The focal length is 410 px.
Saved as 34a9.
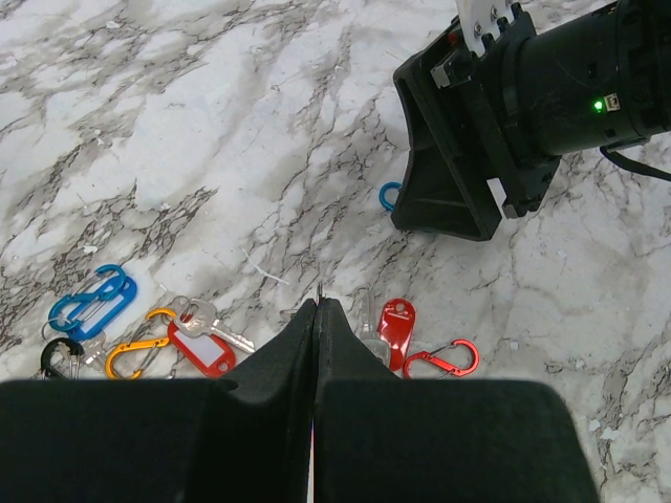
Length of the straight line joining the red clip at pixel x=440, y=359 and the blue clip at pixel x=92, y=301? 223 millimeters
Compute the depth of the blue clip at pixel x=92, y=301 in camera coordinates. 256 millimeters
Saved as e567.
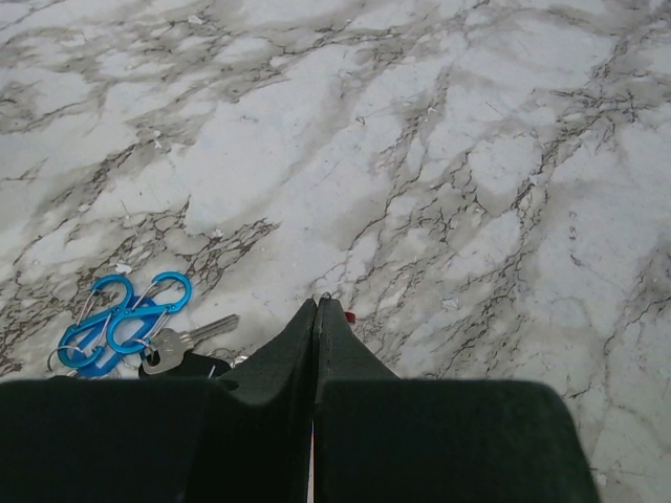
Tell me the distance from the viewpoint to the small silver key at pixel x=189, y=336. 220 millimeters
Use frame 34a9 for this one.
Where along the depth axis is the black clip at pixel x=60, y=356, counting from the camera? 246 millimeters
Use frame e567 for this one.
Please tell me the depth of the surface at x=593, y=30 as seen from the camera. 377 millimeters
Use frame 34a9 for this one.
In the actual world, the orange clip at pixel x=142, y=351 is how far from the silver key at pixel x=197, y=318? 38 millimeters
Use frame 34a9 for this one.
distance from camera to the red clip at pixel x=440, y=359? 262 millimeters
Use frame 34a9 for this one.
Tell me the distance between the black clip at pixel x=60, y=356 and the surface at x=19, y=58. 247 millimeters
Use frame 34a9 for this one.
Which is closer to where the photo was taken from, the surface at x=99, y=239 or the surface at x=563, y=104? the surface at x=563, y=104
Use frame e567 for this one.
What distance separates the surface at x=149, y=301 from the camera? 224 millimeters
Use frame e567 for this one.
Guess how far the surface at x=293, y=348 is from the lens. 95 millimeters
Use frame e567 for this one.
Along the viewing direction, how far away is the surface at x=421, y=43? 337 millimeters
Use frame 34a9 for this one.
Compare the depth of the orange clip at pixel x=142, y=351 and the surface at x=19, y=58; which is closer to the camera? the orange clip at pixel x=142, y=351
